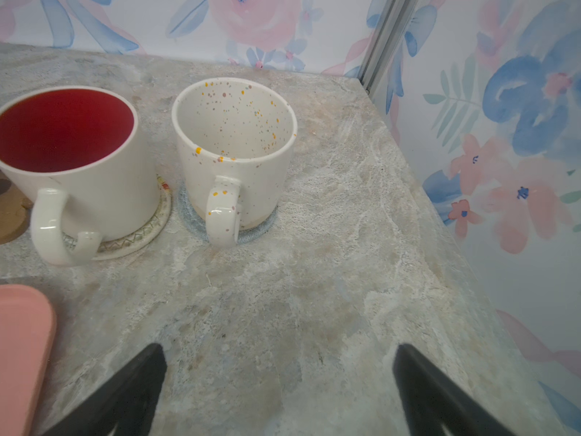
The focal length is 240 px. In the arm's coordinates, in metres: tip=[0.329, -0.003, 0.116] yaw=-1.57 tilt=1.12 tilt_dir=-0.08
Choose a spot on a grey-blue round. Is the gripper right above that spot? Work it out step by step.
Grey-blue round: at (258, 230)
Going straight down, the gripper lands at: (252, 384)
Offset right in the image ≈ -0.002 m
Offset up in the image ≈ 0.118 m
Image right, in the arm's axes = (cos(yaw), sin(yaw)) = (cos(-1.57), sin(-1.57)) = (0.001, -1.000)
Image up, in the arm's axes = (-sin(yaw), cos(yaw)) = (1.000, 0.001)
Move = offset right * image right + offset up * image up = -0.002 * (0.001, -1.000) + 0.118 * (1.000, 0.001) = (0.118, 0.002) m
New position = tip + move = (0.329, -0.003) + (0.118, 0.002) = (0.447, -0.001) m
Distance to move = sqrt(0.118^2 + 0.002^2) = 0.118 m
Lined up (within 0.02 m)? 0.118 >= 0.02, so no
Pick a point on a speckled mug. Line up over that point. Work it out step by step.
Speckled mug: at (251, 170)
Going straight down, the gripper lands at: (252, 384)
Offset right in the image ≈ -0.016 m
Offset up in the image ≈ 0.102 m
Image right, in the arm's axes = (cos(yaw), sin(yaw)) = (cos(-1.57), sin(-1.57)) = (0.001, -1.000)
Image up, in the arm's axes = (-sin(yaw), cos(yaw)) = (1.000, 0.001)
Move = offset right * image right + offset up * image up = -0.016 * (0.001, -1.000) + 0.102 * (1.000, 0.001) = (0.102, 0.016) m
New position = tip + move = (0.329, -0.003) + (0.102, 0.016) = (0.431, 0.013) m
Distance to move = sqrt(0.102^2 + 0.016^2) = 0.103 m
Lined up to begin with (within 0.02 m)? 0.103 >= 0.02, so no
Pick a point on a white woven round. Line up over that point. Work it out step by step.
White woven round: at (138, 238)
Going straight down, the gripper lands at: (252, 384)
Offset right in the image ≈ -0.105 m
Offset up in the image ≈ 0.099 m
Image right, in the arm's axes = (cos(yaw), sin(yaw)) = (cos(-1.57), sin(-1.57)) = (0.001, -1.000)
Image up, in the arm's axes = (-sin(yaw), cos(yaw)) = (1.000, 0.001)
Move = offset right * image right + offset up * image up = -0.105 * (0.001, -1.000) + 0.099 * (1.000, 0.001) = (0.099, 0.105) m
New position = tip + move = (0.329, -0.003) + (0.099, 0.105) = (0.428, 0.102) m
Distance to move = sqrt(0.099^2 + 0.105^2) = 0.144 m
Lined up to begin with (within 0.02 m)? 0.144 >= 0.02, so no
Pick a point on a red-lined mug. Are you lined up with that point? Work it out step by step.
Red-lined mug: at (100, 189)
Going straight down, the gripper lands at: (252, 384)
Offset right in the image ≈ -0.112 m
Offset up in the image ≈ 0.096 m
Image right, in the arm's axes = (cos(yaw), sin(yaw)) = (cos(-1.57), sin(-1.57)) = (0.001, -1.000)
Image up, in the arm's axes = (-sin(yaw), cos(yaw)) = (1.000, 0.001)
Move = offset right * image right + offset up * image up = -0.112 * (0.001, -1.000) + 0.096 * (1.000, 0.001) = (0.096, 0.112) m
New position = tip + move = (0.329, -0.003) + (0.096, 0.112) = (0.425, 0.109) m
Distance to move = sqrt(0.096^2 + 0.112^2) = 0.148 m
Lined up (within 0.02 m)? 0.148 >= 0.02, so no
